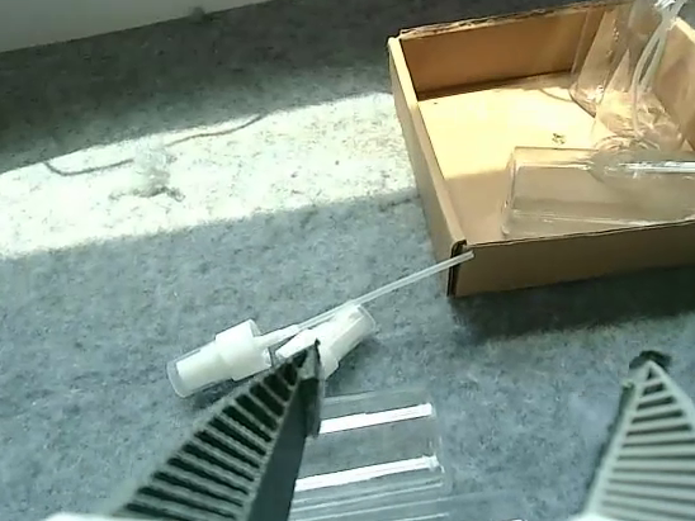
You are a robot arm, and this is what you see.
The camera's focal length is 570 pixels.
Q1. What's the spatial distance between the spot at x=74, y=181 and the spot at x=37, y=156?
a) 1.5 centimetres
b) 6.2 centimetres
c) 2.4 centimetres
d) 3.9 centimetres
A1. d

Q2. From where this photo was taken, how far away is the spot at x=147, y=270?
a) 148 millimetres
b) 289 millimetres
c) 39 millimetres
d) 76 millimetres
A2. b

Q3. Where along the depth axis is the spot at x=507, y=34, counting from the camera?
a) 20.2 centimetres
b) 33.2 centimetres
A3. b

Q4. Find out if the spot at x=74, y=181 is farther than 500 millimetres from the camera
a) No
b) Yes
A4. a

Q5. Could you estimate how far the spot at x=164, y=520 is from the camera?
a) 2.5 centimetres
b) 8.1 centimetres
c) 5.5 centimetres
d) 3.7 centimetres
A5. b

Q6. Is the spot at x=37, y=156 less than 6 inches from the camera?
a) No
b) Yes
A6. a

